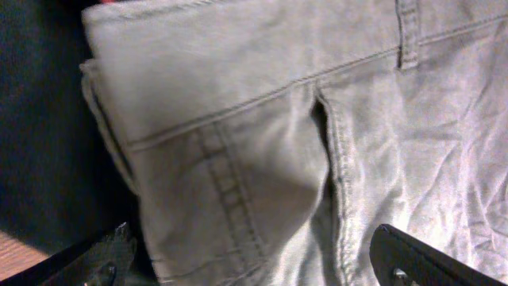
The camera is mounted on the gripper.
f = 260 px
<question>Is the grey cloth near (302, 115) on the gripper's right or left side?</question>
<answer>Right.</answer>
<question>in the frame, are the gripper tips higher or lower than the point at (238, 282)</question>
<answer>Higher.</answer>
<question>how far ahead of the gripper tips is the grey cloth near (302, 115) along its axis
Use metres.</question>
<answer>About 0.027 metres.</answer>
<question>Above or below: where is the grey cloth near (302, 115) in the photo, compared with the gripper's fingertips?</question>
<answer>Above.</answer>
